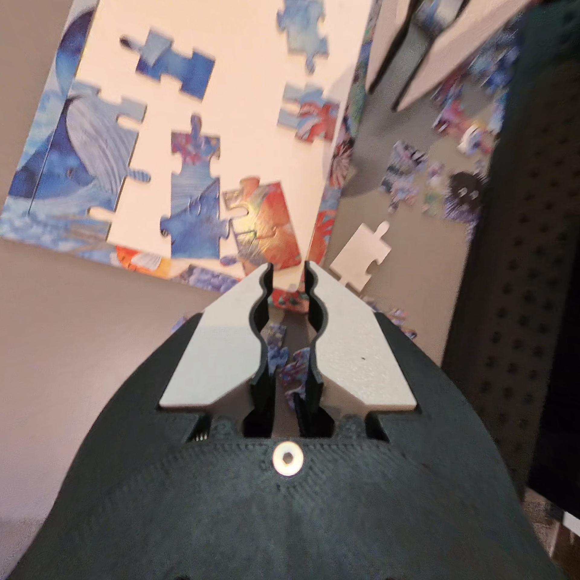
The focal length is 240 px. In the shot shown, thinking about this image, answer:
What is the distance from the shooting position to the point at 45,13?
0.532 ft

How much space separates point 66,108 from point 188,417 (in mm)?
224

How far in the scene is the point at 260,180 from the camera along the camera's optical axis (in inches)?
7.46

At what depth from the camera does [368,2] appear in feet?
0.683

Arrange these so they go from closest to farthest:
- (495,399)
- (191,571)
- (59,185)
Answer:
(191,571)
(59,185)
(495,399)

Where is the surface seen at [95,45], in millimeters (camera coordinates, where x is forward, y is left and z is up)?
(168, 135, 169)

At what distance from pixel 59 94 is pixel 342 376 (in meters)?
0.249

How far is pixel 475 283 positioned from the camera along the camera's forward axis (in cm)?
21.4

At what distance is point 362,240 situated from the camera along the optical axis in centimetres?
20.5

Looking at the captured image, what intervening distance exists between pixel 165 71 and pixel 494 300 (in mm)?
314

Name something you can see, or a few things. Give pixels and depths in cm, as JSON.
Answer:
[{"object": "puzzle board", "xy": [251, 94], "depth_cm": 18.9}]

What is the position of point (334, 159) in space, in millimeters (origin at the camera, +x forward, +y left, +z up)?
(201, -37, 107)

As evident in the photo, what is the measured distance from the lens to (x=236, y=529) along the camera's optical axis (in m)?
0.041

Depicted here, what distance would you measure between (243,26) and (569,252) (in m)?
0.338

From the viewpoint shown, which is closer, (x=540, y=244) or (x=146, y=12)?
(x=146, y=12)

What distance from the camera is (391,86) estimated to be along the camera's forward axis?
0.212m

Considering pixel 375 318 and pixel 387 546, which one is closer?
pixel 387 546

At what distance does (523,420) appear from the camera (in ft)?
0.686
